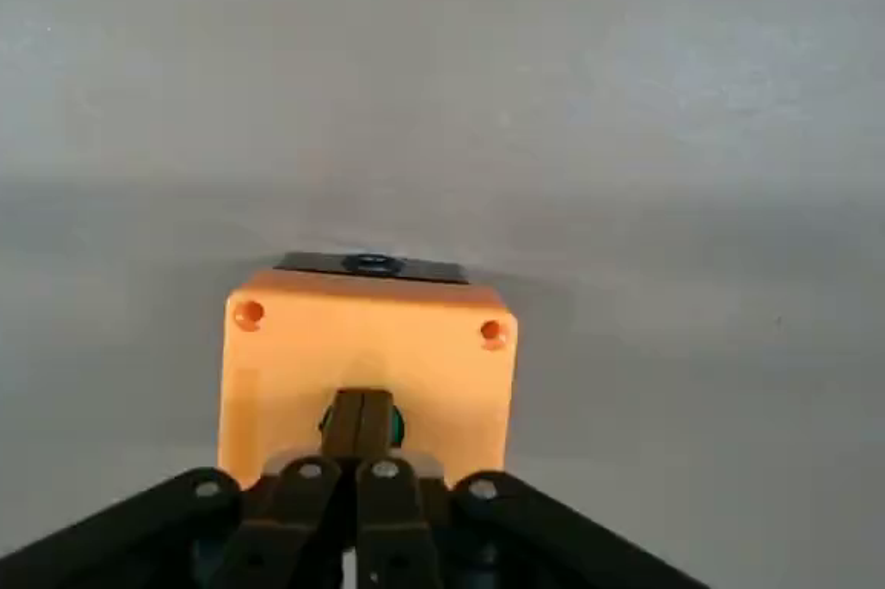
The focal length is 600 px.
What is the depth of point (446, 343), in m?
0.16
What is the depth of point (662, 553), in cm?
24.4
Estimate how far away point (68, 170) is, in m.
0.22
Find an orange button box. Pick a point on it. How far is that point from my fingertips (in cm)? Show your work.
Where the fingertips would meet: pixel (366, 422), depth ~ 15.6 cm
Orange button box: pixel (365, 351), depth ~ 16.1 cm
Ahead = object depth - fingertip depth = 16.1 - 15.6 = 0.5 cm
Right of the fingertips ~ -0.1 cm
Down from the fingertips ~ -1.8 cm
Total distance = sqrt(ahead**2 + right**2 + down**2) = sqrt(0.5**2 + (-0.1)**2 + (-1.8)**2) = 1.9 cm
